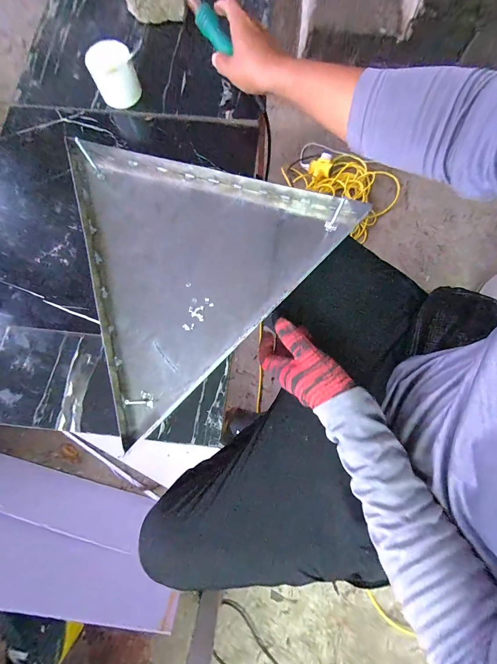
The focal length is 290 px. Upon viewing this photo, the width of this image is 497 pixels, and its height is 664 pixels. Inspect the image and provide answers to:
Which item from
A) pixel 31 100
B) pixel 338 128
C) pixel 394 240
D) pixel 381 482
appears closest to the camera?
pixel 381 482

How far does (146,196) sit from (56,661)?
941mm

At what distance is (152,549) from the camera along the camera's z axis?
1.286 feet

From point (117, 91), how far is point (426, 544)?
70.6cm

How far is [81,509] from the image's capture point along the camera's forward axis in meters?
0.804

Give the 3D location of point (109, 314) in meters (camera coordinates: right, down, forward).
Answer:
(-0.192, -0.024, 0.401)

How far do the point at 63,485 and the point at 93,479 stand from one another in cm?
8.4

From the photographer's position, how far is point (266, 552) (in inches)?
15.56

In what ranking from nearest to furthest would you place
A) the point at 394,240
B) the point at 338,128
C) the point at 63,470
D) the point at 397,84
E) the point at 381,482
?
1. the point at 381,482
2. the point at 397,84
3. the point at 338,128
4. the point at 63,470
5. the point at 394,240

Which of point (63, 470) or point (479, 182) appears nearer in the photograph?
point (479, 182)

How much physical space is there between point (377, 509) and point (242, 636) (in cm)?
87.4

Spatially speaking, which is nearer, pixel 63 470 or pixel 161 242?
pixel 161 242

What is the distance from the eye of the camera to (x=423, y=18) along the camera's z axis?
1.098 meters

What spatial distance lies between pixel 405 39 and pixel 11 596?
6.931 feet

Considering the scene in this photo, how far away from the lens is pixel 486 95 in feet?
0.925

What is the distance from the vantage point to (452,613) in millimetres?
248

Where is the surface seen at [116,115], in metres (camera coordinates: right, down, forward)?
(-0.214, -0.352, 0.471)

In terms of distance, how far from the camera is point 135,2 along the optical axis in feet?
1.593

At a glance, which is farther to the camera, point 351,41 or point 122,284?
point 351,41

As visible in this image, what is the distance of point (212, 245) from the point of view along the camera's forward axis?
16.71 inches

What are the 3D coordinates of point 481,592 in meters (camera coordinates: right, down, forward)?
(0.215, 0.240, 0.268)

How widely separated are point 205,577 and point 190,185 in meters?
0.551

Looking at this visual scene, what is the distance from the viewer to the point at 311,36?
1.216 m
